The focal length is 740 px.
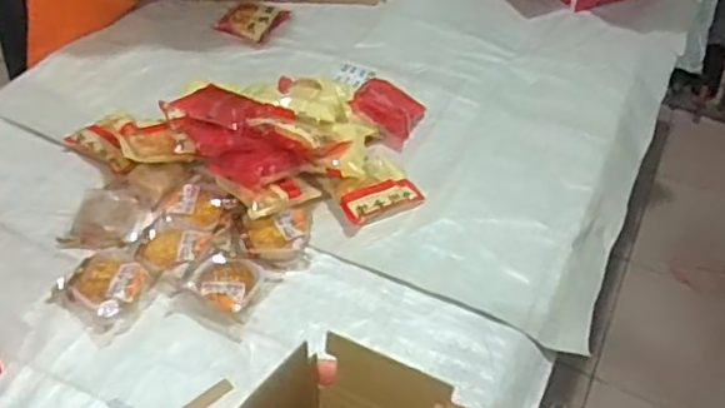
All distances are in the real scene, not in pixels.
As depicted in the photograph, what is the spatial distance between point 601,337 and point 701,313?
0.940 ft

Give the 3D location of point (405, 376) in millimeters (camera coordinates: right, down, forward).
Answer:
(23, 90, 386)

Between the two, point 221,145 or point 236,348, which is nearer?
point 236,348

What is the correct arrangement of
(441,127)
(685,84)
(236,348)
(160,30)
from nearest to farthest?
(236,348)
(441,127)
(160,30)
(685,84)

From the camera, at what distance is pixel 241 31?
1.452 metres

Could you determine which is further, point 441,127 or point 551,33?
point 551,33

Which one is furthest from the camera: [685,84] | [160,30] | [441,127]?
[685,84]

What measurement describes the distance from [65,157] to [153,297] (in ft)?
1.140

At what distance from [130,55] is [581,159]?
816mm

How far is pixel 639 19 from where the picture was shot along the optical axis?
1667mm

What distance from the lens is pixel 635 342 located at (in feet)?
5.942

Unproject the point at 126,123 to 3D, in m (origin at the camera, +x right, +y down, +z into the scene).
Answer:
(-0.355, -0.121, 1.110)

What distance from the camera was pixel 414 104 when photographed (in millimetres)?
1297

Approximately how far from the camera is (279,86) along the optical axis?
1.277 meters

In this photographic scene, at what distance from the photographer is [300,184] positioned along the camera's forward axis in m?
1.080

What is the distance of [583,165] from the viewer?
124.0 centimetres

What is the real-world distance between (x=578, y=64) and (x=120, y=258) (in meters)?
0.935

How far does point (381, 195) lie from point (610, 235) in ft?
1.238

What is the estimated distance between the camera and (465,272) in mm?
1048

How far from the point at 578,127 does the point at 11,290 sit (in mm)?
972

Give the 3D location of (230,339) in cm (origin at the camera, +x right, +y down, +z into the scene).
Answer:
(-16.6, 17.1, 92.8)

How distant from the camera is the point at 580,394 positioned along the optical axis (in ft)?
5.890
